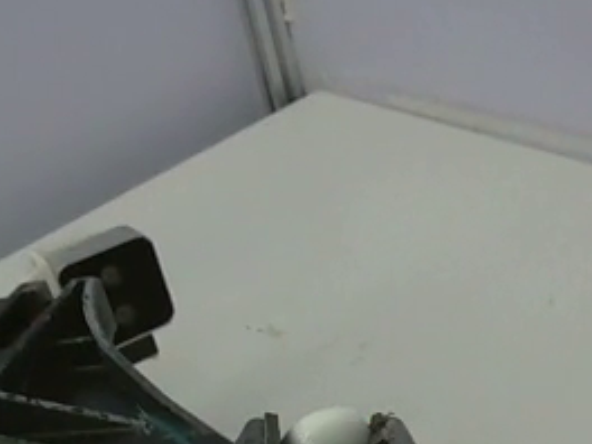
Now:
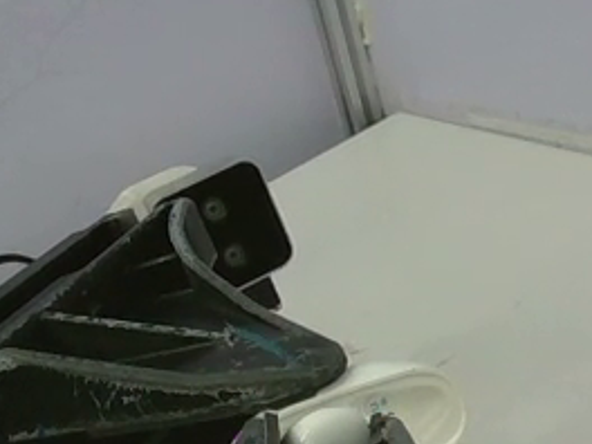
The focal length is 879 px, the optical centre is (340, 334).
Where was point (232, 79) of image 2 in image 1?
[151, 52]
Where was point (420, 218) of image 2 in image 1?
[341, 199]
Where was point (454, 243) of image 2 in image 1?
[374, 225]
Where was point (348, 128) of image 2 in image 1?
[268, 103]
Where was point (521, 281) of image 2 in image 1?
[439, 265]
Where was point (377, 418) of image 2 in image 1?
on the gripper
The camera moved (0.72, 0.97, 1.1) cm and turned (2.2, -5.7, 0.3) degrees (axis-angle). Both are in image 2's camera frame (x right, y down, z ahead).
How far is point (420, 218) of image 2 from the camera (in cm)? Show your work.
In image 1: (341, 199)
Lens distortion: small
Without the rotation = (341, 199) rotated by (-2.2, 5.7, -0.3) degrees = (428, 233)
Parallax in y = 233 − 218 = 15 px
Pixels from centre = 233 − 334 = -101 px
Depth = (focal length × move down − pixels from centre × move ahead) ÷ parallax = (879 × 0.97 − (-101) × 1.1) ÷ 15 = (852.63 − (-111.1)) ÷ 15 = 963.73 ÷ 15 = 64.2 cm
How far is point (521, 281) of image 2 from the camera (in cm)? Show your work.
In image 1: (439, 265)
Lens distortion: small
Without the rotation = (439, 265) rotated by (-2.2, 5.7, -0.3) degrees = (528, 297)
Parallax in y = 297 − 281 = 16 px
Pixels from centre = 297 − 334 = -37 px
Depth = (focal length × move down − pixels from centre × move ahead) ÷ parallax = (879 × 0.97 − (-37) × 1.1) ÷ 16 = (852.63 − (-40.7)) ÷ 16 = 893.33 ÷ 16 = 55.8 cm
